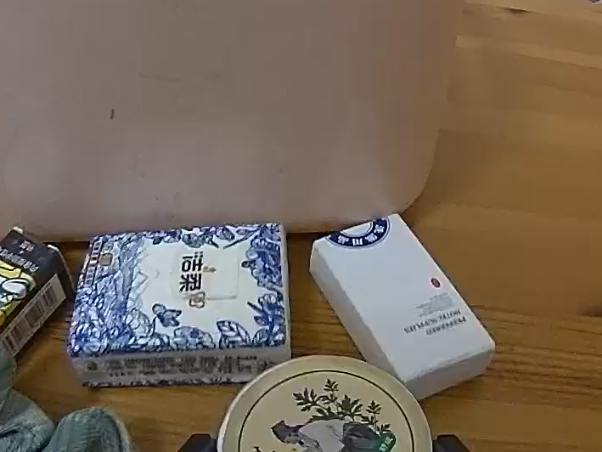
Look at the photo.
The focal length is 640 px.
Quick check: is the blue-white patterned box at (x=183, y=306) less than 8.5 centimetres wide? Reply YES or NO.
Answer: YES
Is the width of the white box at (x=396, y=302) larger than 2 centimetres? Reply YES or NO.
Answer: YES
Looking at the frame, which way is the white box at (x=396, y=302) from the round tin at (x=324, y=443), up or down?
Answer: Up
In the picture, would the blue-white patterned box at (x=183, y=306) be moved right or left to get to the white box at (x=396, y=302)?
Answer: Right
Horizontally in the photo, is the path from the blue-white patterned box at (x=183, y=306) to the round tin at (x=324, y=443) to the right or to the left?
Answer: Right
